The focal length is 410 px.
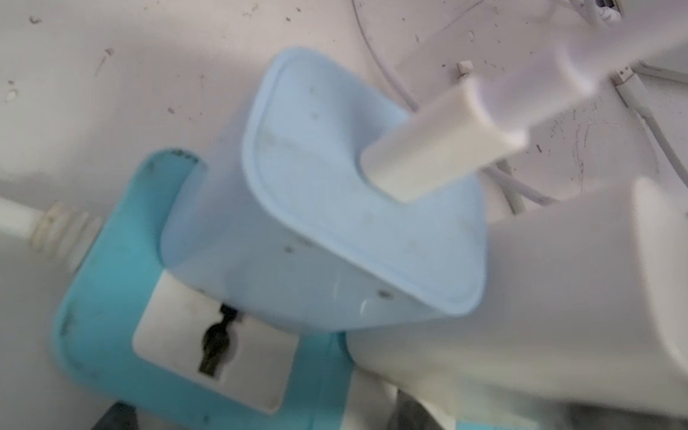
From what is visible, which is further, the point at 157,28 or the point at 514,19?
the point at 514,19

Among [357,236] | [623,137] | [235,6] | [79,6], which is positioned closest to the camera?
[357,236]

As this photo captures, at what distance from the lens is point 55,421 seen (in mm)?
86

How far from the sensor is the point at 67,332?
0.237 feet

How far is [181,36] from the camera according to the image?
0.125 m

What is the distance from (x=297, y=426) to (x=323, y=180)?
0.190 ft

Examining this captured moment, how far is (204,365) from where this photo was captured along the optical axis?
0.086 metres

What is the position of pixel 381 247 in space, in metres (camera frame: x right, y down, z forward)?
(0.005, 0.005, 0.068)

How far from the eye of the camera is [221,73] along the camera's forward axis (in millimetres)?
131

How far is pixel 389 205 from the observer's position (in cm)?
7.1

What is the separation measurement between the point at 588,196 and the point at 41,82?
128 millimetres

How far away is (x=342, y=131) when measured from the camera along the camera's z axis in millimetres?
69

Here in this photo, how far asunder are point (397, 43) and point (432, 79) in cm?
2.2

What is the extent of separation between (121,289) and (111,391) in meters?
0.018

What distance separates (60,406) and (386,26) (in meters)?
0.176

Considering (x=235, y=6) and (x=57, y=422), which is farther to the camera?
(x=235, y=6)

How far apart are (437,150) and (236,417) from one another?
66 mm

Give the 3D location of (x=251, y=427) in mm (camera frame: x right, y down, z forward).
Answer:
(-21, 43, 88)

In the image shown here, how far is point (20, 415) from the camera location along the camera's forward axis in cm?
8.2

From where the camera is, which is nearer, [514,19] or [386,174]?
[386,174]

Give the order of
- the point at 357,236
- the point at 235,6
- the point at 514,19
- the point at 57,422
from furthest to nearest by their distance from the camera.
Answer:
the point at 514,19, the point at 235,6, the point at 57,422, the point at 357,236

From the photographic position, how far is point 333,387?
0.332 ft

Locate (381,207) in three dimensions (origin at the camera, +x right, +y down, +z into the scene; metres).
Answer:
(0.005, -0.001, 0.070)
